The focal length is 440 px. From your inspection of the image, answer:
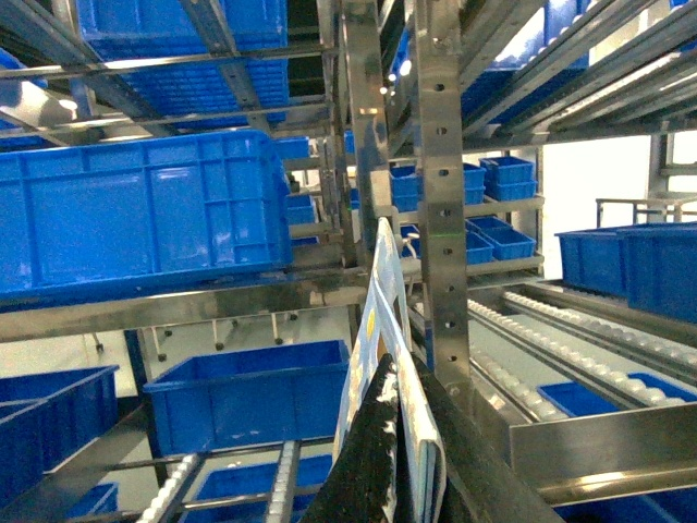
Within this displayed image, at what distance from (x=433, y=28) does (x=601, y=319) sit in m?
0.820

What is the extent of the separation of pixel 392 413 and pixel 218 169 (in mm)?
501

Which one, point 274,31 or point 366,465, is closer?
point 366,465

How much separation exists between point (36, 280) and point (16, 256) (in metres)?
0.036

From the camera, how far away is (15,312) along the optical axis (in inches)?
19.87

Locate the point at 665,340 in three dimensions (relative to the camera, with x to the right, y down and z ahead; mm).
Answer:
(627, 142, 885)

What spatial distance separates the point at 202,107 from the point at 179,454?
0.808m

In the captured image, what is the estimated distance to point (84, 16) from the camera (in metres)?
0.695

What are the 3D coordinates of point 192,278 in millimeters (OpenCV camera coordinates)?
(-198, 9, 524)

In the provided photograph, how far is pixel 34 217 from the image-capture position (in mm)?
505

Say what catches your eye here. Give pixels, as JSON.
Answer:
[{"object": "flower gift bag", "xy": [376, 328]}]

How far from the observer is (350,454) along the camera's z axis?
2.67 inches

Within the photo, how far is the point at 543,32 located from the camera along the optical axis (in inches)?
29.45

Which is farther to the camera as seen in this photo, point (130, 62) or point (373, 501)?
point (130, 62)

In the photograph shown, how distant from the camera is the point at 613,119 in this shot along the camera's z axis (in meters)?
1.236

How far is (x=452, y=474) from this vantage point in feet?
0.218

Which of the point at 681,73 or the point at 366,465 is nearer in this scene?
the point at 366,465

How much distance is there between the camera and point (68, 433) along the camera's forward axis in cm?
105.7
